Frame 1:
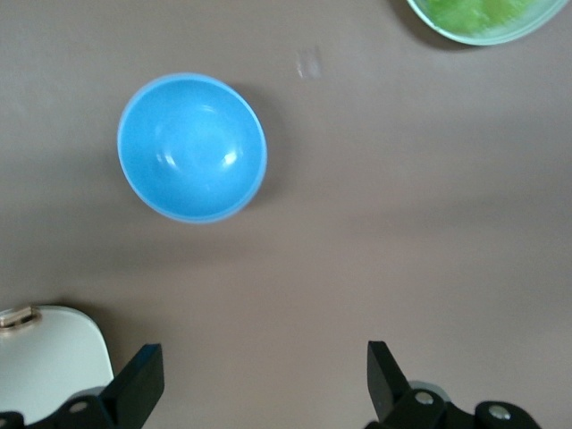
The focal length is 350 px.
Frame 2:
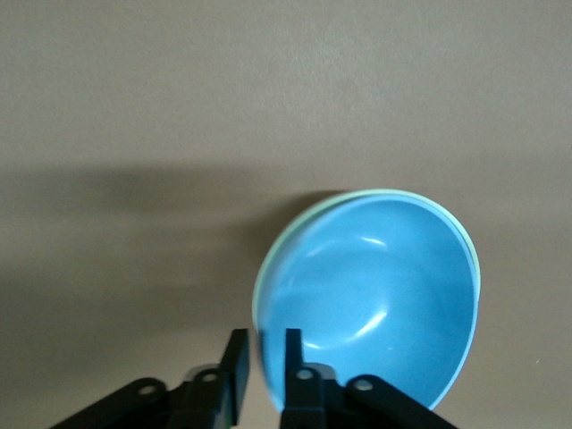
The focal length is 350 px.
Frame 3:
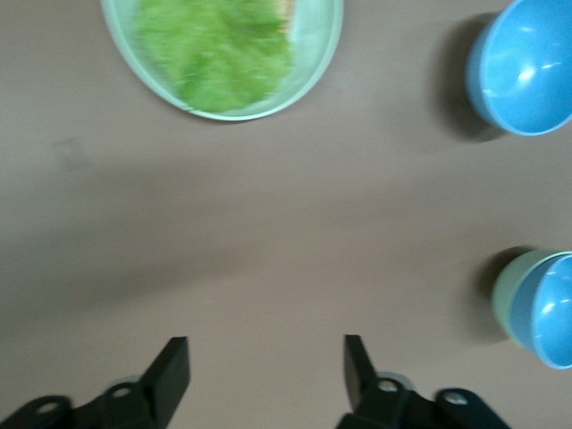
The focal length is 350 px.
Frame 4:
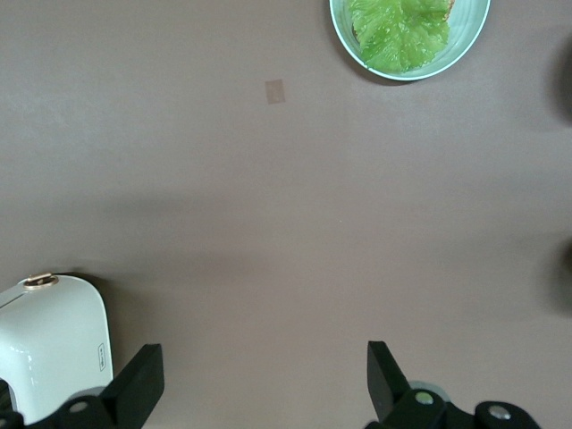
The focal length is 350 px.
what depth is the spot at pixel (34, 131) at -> Roughly 47.2 cm
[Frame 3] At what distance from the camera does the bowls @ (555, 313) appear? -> Roughly 45.2 cm
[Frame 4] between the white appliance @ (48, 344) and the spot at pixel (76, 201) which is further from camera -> The spot at pixel (76, 201)
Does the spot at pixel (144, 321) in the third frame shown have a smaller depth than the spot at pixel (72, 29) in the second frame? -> No
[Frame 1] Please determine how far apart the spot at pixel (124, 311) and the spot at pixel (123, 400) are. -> Roughly 34.5 cm
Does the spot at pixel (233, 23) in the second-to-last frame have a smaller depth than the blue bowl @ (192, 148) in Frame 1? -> Yes
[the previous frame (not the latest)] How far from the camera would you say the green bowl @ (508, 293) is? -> Roughly 40.6 cm
